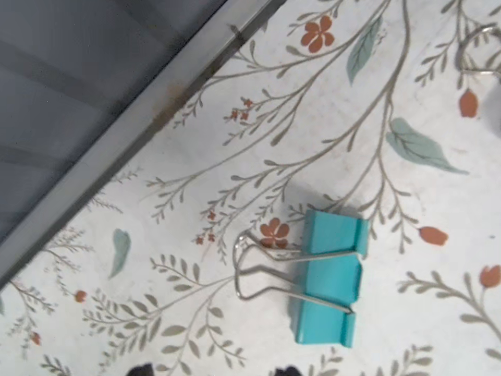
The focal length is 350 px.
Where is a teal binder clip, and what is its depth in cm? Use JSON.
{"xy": [331, 251], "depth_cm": 14.7}
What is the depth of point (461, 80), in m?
0.143
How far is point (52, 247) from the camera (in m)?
0.222
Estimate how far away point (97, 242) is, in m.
0.208
